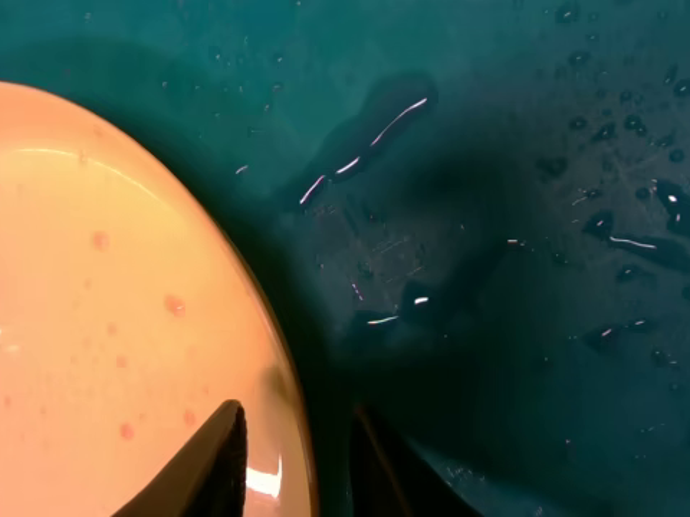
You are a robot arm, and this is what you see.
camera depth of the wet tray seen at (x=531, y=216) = 96 millimetres
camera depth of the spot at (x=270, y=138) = 108 millimetres
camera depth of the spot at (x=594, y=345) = 95 millimetres
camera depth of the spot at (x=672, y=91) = 89 millimetres
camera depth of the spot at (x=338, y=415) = 108 millimetres
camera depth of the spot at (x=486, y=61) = 96 millimetres
